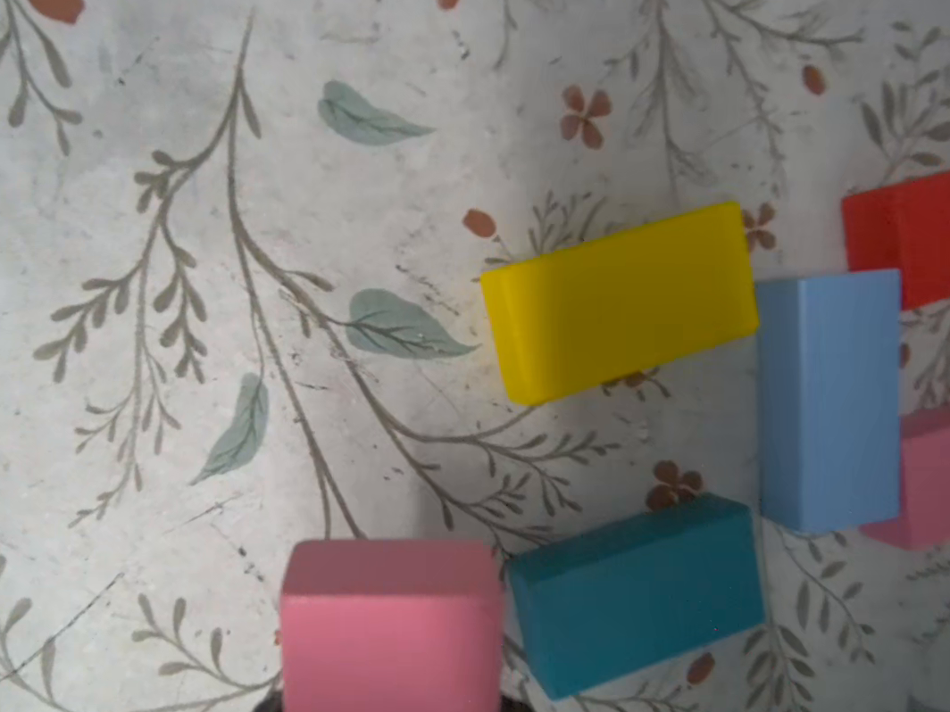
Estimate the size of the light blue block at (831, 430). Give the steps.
Actual span ≈ 6.0 cm
Edges: (828, 276), (833, 530)
Apparent span = √((833 − 828)² + (530 − 276)²) = 254 px
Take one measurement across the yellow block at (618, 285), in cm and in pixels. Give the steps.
Actual span ≈ 2.9 cm
Edges: (604, 238), (643, 369)
Apparent span = √((643 − 604)² + (369 − 238)²) = 137 px
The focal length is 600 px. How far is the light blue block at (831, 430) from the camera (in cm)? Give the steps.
Distance = focal length × actual span / apparent span = 600 × 6.0 / 254 = 14.2 cm
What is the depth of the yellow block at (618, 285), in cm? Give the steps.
Distance = focal length × actual span / apparent span = 600 × 2.9 / 137 = 12.7 cm
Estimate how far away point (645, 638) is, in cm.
14.6
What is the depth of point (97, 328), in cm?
13.0
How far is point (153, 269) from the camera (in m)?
0.13
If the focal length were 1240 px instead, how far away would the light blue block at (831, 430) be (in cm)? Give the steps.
Distance = focal length × actual span / apparent span = 1240 × 6.0 / 254 = 29.3 cm
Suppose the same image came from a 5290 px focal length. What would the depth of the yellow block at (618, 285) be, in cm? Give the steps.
Distance = focal length × actual span / apparent span = 5290 × 2.9 / 137 = 112.0 cm
